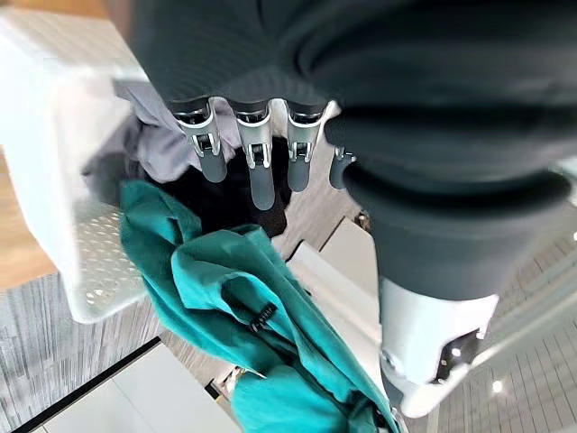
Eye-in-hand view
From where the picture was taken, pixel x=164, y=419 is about 42in away.
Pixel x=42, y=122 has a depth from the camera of 7in.
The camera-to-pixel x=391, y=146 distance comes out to 2in.
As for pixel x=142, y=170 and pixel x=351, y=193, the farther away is pixel x=142, y=170.
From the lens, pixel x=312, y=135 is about 6in away.
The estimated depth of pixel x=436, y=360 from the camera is 3in.
